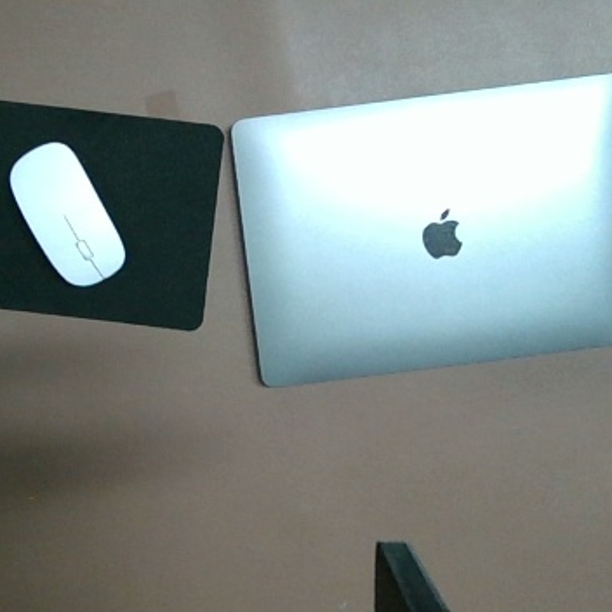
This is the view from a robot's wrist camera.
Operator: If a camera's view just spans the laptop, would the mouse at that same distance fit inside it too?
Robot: Yes.
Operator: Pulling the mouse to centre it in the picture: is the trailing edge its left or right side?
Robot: Left.
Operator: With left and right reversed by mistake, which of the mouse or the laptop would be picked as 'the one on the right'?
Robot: The mouse.
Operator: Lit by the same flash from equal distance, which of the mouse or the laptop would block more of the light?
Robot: The laptop.
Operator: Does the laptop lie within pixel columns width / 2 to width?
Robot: Yes.
